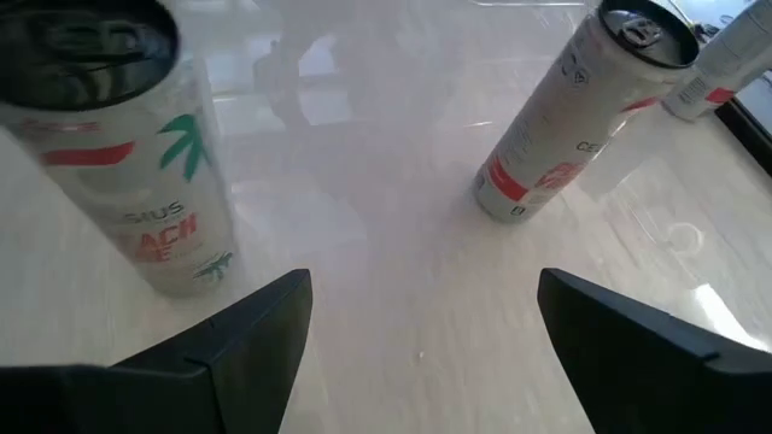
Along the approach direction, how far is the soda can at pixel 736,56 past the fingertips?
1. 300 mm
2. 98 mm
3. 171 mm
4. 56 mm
1
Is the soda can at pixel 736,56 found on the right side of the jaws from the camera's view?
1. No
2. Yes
2
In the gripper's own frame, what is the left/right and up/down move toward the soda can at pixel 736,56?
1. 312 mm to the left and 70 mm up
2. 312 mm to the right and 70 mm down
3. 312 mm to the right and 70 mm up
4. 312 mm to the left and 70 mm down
3
